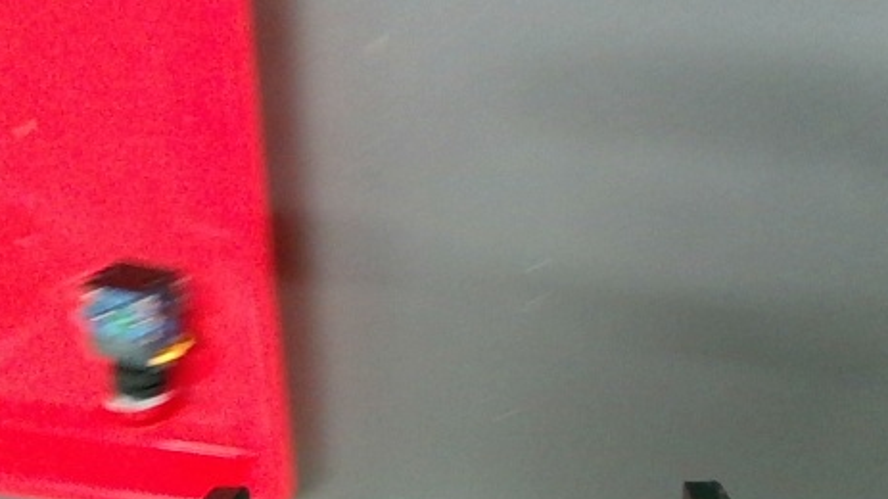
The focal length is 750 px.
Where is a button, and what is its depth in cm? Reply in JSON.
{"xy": [131, 331], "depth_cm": 33.6}
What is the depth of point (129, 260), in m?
0.36
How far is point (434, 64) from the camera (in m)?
0.30
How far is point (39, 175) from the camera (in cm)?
34.1
